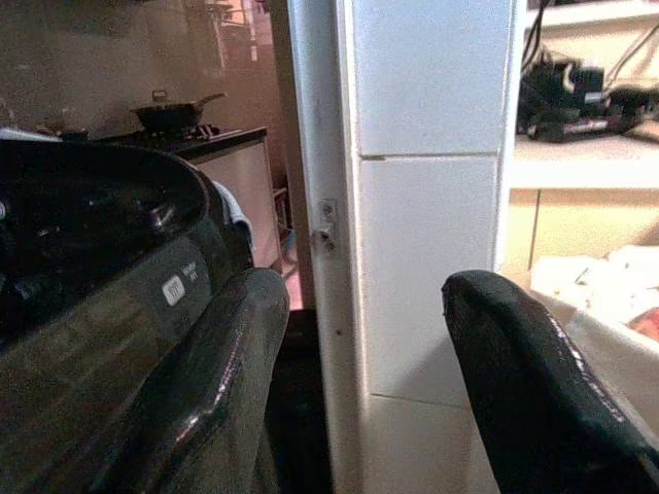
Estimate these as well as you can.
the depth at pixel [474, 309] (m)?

0.086

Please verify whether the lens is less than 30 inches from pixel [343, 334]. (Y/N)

Y.

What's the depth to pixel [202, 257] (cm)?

27.3

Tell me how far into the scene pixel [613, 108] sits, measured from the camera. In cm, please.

70.6

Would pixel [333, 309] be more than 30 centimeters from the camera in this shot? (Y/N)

Y.

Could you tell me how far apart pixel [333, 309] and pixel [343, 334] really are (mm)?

35

